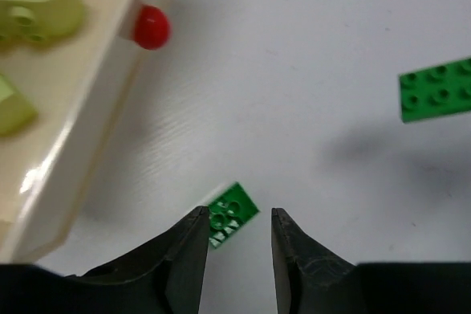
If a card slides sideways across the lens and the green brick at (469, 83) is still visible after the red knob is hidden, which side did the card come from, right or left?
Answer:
left
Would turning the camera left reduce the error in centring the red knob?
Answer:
yes
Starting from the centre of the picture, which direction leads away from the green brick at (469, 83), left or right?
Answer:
left
